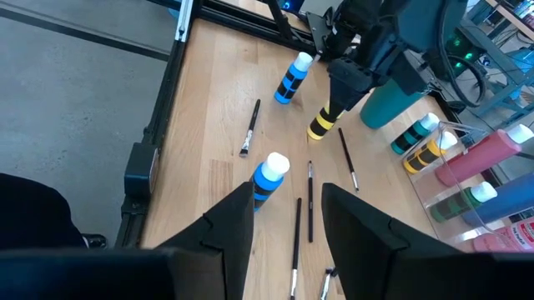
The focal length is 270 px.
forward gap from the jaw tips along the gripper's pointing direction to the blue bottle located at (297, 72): 39.3 centimetres.
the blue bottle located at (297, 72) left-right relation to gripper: Right.
